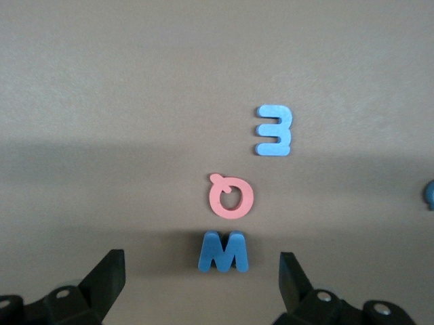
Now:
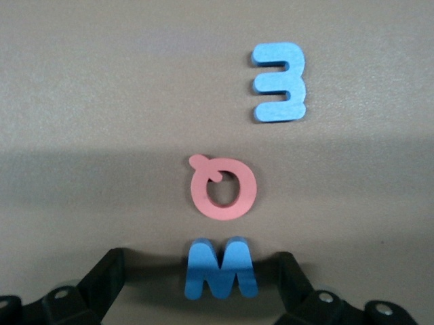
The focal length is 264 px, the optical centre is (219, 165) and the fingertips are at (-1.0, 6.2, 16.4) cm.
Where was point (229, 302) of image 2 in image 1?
[227, 273]
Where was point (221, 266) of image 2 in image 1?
[225, 250]
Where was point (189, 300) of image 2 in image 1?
[199, 272]
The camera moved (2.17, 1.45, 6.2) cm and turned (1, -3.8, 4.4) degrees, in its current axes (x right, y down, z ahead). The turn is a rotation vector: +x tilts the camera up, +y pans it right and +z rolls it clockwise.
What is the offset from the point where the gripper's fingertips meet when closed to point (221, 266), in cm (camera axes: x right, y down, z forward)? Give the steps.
In image 1: (225, 250)
Lens distortion: small
Without the rotation = (225, 250) rotated by (-1, 3.8, -4.4) degrees = (249, 254)
Parallax in x = 249 − 221 = 28 px
Pixels from centre = 249 − 219 = 30 px
Depth = (focal length × move right − pixels from centre × move ahead) ÷ parallax = (264 × 2.17 − 30 × 6.2) ÷ 28 = (572.88 − 186) ÷ 28 = 386.88 ÷ 28 = 13.8 cm
Right of the camera = (x − centre x) × depth ÷ focal length = (221 − 219) × 13.8 ÷ 264 = 0.1 cm
Down from the camera = (y − centre y) × depth ÷ focal length = (266 − 165) × 13.8 ÷ 264 = 5.3 cm
Offset = (right, down, depth) − fingertips = (0.1, 5.3, 13.8) − (-1.0, 6.2, 16.4) = (1.1, -0.9, -2.6) cm
Would the fingertips close on that exact spot? maybe
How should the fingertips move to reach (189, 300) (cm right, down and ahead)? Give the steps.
In image 1: (199, 272)
Lens distortion: small
Without the rotation = (199, 272) rotated by (-1, 3.8, -4.4) degrees = (225, 278)
Parallax in x = 225 − 189 = 36 px
Pixels from centre = 225 − 219 = 6 px
Depth = (focal length × move right − pixels from centre × move ahead) ÷ parallax = (264 × 2.17 − 6 × 6.2) ÷ 36 = (572.88 − 37.2) ÷ 36 = 535.68 ÷ 36 = 14.9 cm
Right of the camera = (x − centre x) × depth ÷ focal length = (189 − 219) × 14.9 ÷ 264 = -1.7 cm
Down from the camera = (y − centre y) × depth ÷ focal length = (300 − 165) × 14.9 ÷ 264 = 7.6 cm
Offset = (right, down, depth) − fingertips = (-1.7, 7.6, 14.9) − (-1.0, 6.2, 16.4) = (-0.7, 1.4, -1.5) cm
Would the fingertips close on that exact spot? maybe
